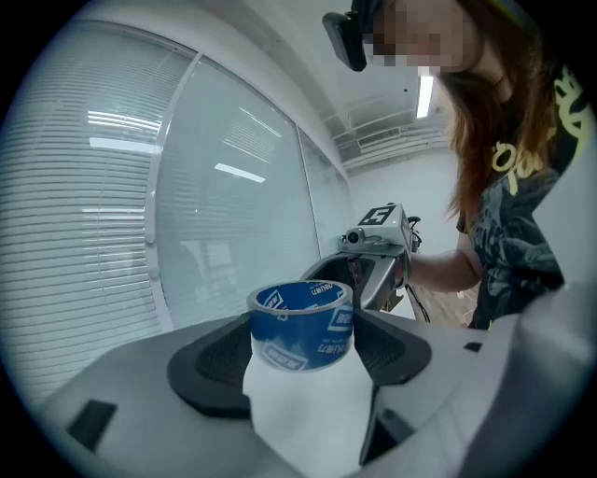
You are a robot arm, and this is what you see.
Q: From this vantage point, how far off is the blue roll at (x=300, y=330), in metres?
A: 0.080 m
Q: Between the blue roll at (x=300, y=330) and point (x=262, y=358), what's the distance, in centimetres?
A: 4.0 cm
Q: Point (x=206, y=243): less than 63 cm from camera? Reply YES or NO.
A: YES
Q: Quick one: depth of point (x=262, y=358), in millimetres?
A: 83 mm
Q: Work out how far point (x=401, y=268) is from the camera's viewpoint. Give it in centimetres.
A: 16.5 cm
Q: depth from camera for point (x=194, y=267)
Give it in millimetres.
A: 405 mm
